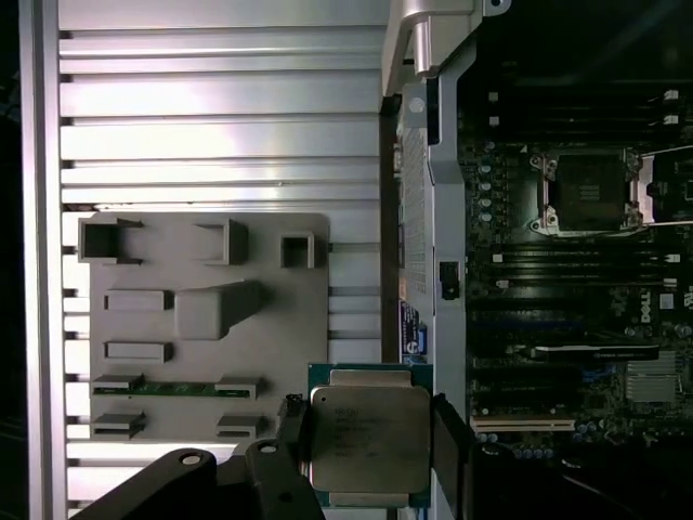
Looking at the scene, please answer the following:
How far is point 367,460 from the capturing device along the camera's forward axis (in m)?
0.150

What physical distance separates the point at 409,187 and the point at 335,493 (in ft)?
0.685

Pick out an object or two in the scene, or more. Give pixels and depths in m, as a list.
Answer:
- grey fixture plate (207, 326): 0.248 m
- cpu (368, 437): 0.150 m

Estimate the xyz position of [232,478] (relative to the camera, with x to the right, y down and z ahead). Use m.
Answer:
(-0.027, 0.050, 0.101)

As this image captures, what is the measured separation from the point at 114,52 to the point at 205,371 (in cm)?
30.6

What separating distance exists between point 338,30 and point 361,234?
0.186m

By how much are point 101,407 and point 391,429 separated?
34.8 centimetres

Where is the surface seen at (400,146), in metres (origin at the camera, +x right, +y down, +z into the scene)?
(0.046, -0.100, 0.353)

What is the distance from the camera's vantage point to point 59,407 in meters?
0.399

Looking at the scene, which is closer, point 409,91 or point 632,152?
point 409,91

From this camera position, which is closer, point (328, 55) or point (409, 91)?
point (409, 91)

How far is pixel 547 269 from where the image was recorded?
369mm

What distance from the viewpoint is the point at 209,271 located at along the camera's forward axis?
386 millimetres

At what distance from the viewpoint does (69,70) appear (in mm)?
394

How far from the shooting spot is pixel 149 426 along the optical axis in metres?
0.393

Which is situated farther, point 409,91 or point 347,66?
point 347,66

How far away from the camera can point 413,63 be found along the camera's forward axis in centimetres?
27.1

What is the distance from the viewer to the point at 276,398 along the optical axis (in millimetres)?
389
